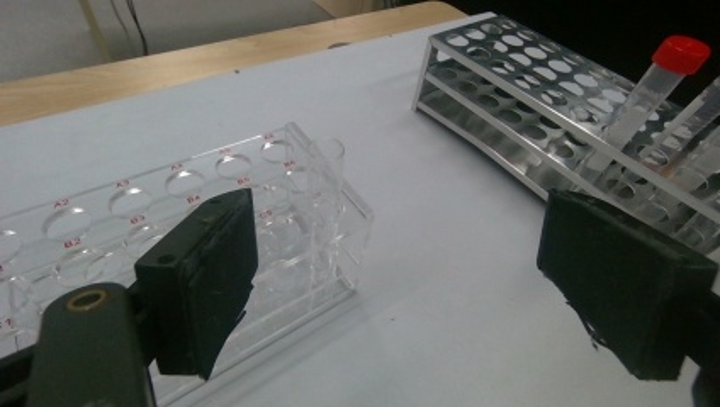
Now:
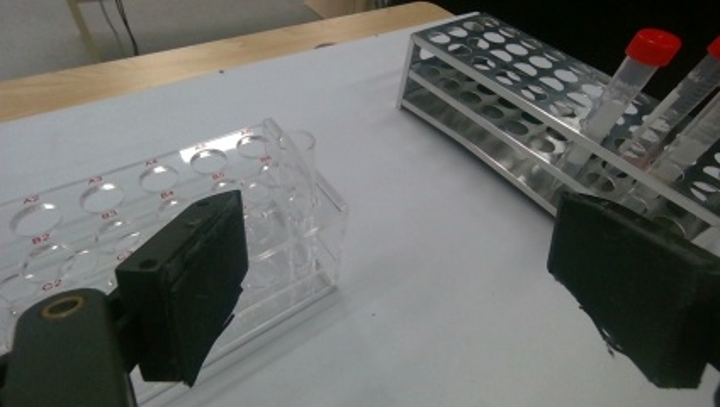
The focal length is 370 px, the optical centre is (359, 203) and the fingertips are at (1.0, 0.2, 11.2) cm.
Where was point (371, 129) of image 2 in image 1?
[386, 131]
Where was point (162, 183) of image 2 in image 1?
[188, 188]
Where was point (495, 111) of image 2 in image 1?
[512, 114]
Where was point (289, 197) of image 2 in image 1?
[314, 203]
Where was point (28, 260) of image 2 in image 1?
[59, 263]
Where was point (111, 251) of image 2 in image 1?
[135, 253]
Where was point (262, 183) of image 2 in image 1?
[285, 188]
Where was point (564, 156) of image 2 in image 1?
[583, 162]
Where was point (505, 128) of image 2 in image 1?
[522, 132]
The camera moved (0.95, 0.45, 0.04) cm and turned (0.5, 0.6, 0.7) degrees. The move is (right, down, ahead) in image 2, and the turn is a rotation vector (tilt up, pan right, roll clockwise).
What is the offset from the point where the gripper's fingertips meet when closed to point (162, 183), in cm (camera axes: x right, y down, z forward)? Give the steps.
In image 1: (188, 188)
Lens distortion: small
With the camera's turn undone = (188, 188) rotated by (-0.5, -0.6, -0.7) degrees = (183, 193)
Disparity in x = 183 − 162 = 21 px
Pixels from centre = 183 − 359 = -176 px
Depth = (focal length × move right − pixels from centre × move ahead) / disparity = (370 × 0.95 − (-176) × 0.04) / 21 = (351.5 − (-7.04)) / 21 = 358.54 / 21 = 17.1 cm
Right of the camera = (x − centre x) × depth / focal length = (162 − 359) × 17.1 / 370 = -9.1 cm
Down from the camera = (y − centre y) × depth / focal length = (183 − 203) × 17.1 / 370 = -0.9 cm
From the fingertips = (right, down, depth) − fingertips = (-9.1, -0.9, 17.1) − (1.0, 0.2, 11.2) = (-10.1, -1.1, 5.9) cm
Is that point where the fingertips would close? no
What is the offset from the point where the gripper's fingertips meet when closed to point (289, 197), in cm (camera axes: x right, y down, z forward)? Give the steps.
In image 1: (314, 203)
Lens distortion: small
With the camera's turn undone = (314, 203) rotated by (-0.5, -0.6, -0.7) degrees = (310, 207)
Disparity in x = 310 − 289 = 21 px
Pixels from centre = 310 − 359 = -49 px
Depth = (focal length × move right − pixels from centre × move ahead) / disparity = (370 × 0.95 − (-49) × 0.04) / 21 = (351.5 − (-1.96)) / 21 = 353.46 / 21 = 16.8 cm
Right of the camera = (x − centre x) × depth / focal length = (289 − 359) × 16.8 / 370 = -3.2 cm
Down from the camera = (y − centre y) × depth / focal length = (197 − 203) × 16.8 / 370 = -0.3 cm
From the fingertips = (right, down, depth) − fingertips = (-3.2, -0.3, 16.8) − (1.0, 0.2, 11.2) = (-4.2, -0.5, 5.6) cm
Is that point where the fingertips would close? no
